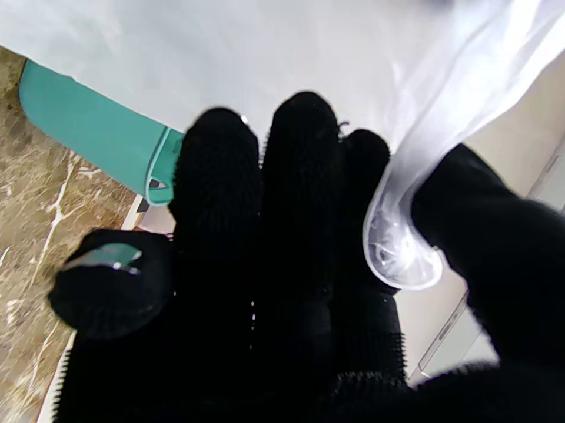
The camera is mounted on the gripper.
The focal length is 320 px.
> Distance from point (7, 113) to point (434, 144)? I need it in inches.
about 13.7 in
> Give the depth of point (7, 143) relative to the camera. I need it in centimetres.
about 29.1 cm
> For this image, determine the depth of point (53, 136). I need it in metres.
about 0.290 m
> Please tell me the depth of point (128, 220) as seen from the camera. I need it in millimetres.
about 593 mm
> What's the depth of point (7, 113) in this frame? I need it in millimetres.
about 278 mm
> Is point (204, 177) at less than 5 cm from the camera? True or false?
false
